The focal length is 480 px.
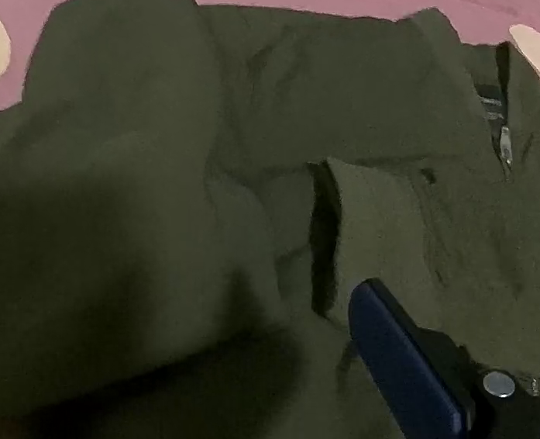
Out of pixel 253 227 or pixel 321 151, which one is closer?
pixel 253 227

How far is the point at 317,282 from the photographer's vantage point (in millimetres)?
217

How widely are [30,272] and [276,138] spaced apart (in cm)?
15.0

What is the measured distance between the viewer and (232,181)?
0.659 feet

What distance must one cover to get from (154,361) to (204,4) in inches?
10.56

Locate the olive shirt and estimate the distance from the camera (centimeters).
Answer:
(125, 192), 17.7 centimeters

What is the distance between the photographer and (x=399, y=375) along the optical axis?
0.093 meters

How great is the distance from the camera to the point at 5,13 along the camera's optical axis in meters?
0.261

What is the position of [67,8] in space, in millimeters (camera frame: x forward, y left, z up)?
(198, 97, 103)

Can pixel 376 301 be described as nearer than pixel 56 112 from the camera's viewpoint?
Yes

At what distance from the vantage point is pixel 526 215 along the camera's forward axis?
29.9 centimetres

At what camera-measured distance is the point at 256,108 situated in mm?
264

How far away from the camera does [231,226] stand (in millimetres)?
189

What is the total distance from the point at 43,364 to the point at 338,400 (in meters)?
0.116

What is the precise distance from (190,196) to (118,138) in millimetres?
45

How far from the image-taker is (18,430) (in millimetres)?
141

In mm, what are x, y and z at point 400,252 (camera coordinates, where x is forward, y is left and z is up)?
(232, -66, -18)

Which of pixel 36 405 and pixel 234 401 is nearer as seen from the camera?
pixel 36 405
